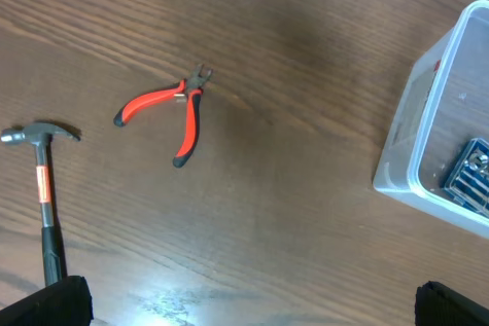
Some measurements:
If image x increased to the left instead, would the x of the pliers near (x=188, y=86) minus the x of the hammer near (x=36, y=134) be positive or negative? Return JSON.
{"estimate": "negative"}
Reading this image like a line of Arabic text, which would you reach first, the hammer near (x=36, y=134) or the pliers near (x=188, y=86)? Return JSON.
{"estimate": "the pliers"}
